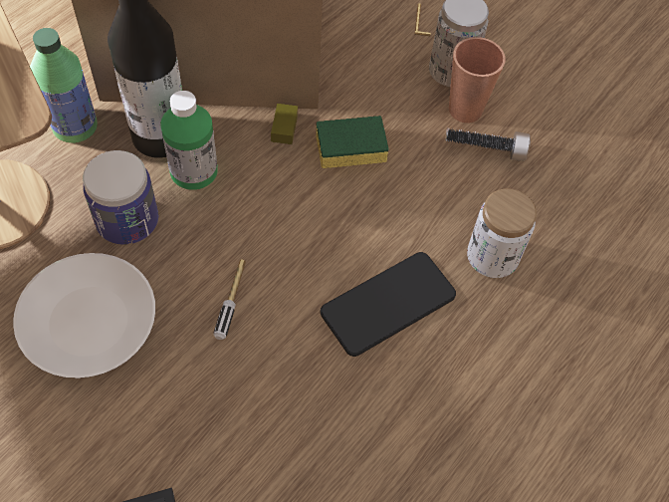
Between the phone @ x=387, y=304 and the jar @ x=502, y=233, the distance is 6.5 inches.
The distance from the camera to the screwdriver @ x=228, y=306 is 42.4 inches.
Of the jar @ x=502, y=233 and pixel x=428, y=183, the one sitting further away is pixel x=428, y=183.
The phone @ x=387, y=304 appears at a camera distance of 43.1 inches.
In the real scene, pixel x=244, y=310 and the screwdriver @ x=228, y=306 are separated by 0.9 inches, point to point.
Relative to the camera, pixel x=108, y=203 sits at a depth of 41.4 inches.
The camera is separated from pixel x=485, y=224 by 41.6 inches.
